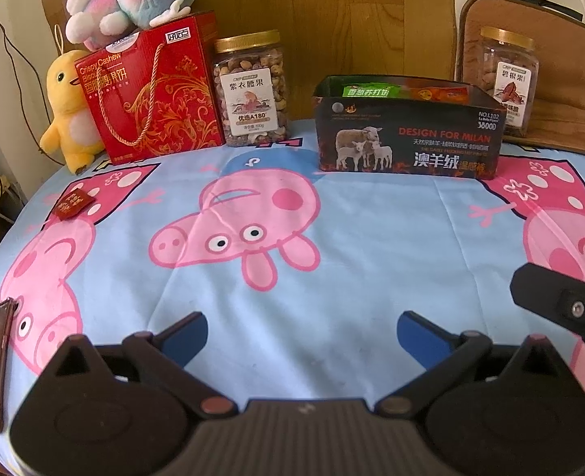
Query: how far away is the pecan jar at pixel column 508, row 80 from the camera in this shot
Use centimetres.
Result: 30.7 centimetres
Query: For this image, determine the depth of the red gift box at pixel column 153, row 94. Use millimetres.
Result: 352 millimetres
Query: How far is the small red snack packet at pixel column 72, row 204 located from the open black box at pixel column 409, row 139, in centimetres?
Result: 43.3 centimetres
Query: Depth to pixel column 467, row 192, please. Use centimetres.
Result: 26.7 centimetres
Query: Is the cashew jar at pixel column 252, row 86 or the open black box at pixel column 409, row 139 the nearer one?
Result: The open black box
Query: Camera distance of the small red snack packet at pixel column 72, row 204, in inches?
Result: 13.5 inches
